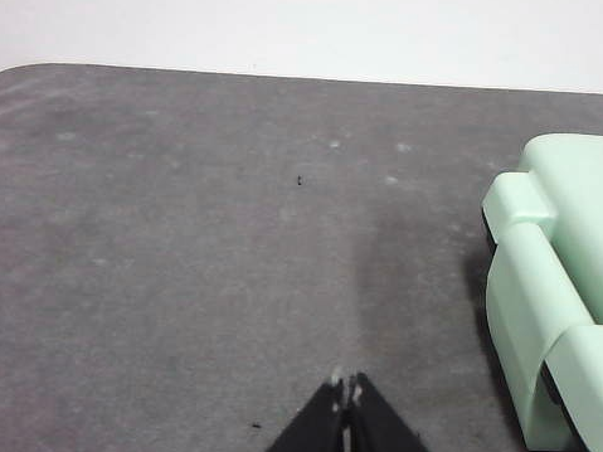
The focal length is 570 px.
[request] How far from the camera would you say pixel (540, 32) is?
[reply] approx. 638 millimeters
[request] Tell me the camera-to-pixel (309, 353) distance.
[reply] approx. 292 millimeters
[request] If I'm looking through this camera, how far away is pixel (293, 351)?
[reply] approx. 292 millimeters
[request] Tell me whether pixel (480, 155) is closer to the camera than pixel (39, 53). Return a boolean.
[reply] true
